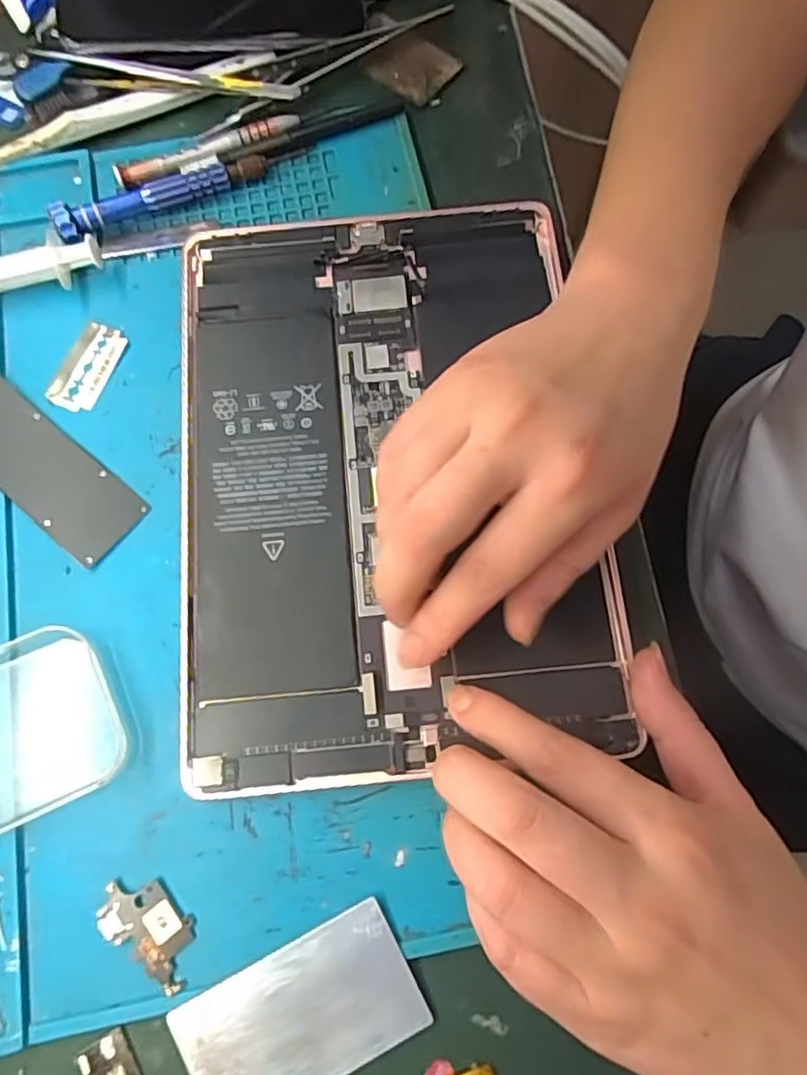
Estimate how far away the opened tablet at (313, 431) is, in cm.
26.7
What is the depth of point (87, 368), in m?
0.28
